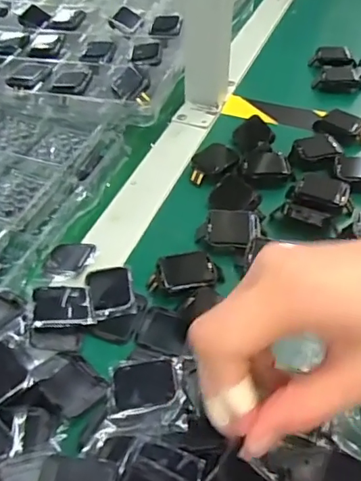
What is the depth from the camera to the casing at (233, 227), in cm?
38.4
